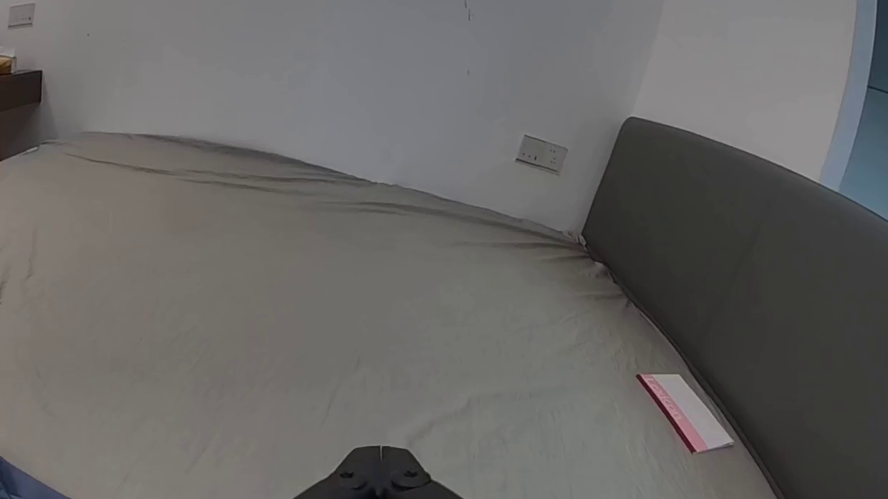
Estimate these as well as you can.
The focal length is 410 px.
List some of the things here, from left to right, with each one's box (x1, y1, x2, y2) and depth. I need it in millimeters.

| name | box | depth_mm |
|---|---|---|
| white wall socket | [516, 135, 568, 174] | 1330 |
| pink and white box | [637, 374, 733, 453] | 593 |

